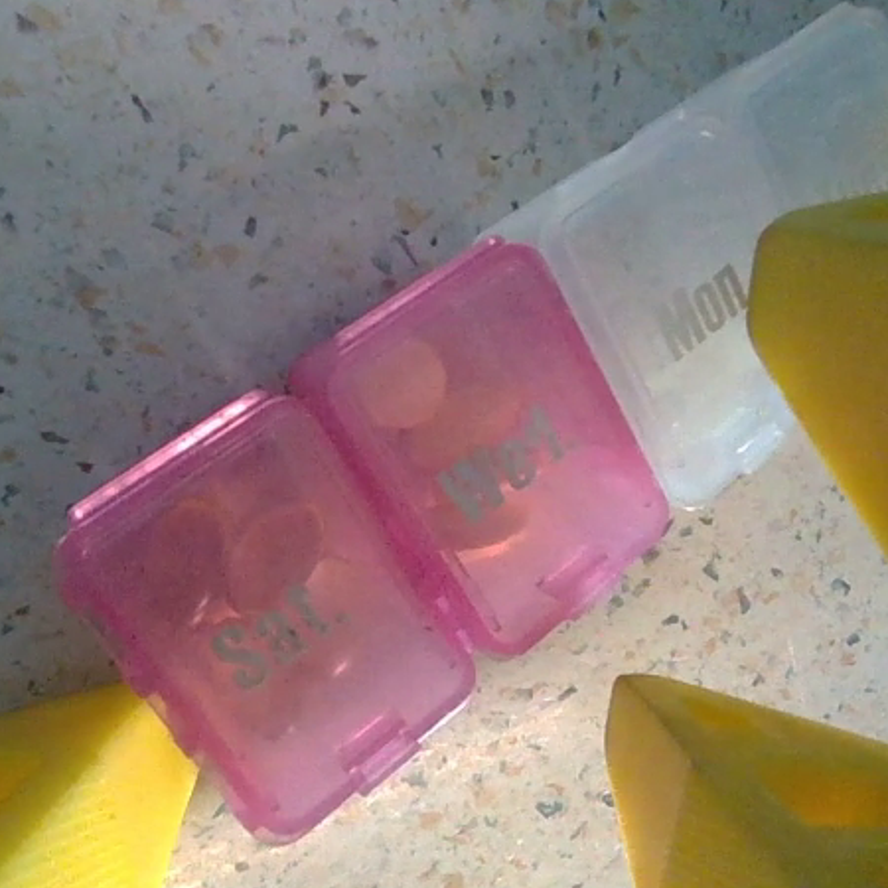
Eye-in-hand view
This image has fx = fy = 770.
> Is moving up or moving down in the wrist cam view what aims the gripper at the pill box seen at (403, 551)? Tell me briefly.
In the picture, up.
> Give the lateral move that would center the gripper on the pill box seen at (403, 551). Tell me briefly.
Approximately 0.1 cm right.
